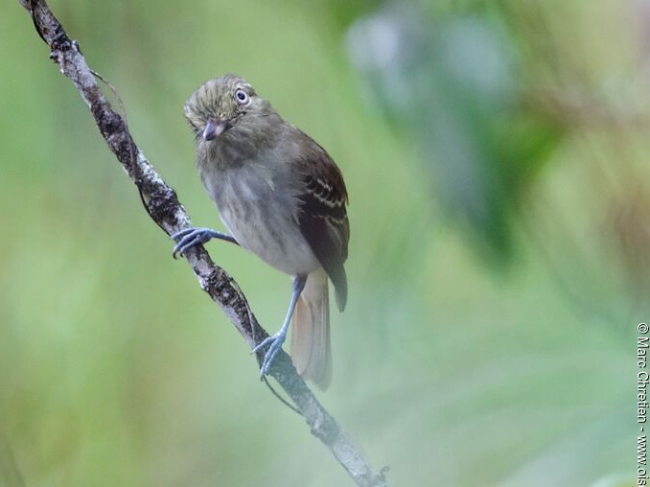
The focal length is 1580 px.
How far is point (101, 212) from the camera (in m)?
0.913
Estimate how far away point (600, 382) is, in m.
0.859
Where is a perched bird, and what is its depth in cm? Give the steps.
Location: (273, 210)
Opposite edges: (223, 78), (326, 386)
Span in pixels = sqrt((326 - 223)^2 + (386 - 78)^2) = 325 px
Actual span ≈ 16.5 cm
Distance from the camera = focal length * actual span / span in pixels = 1580 * 16.5 / 325 = 80.2 cm
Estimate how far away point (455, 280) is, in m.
1.068
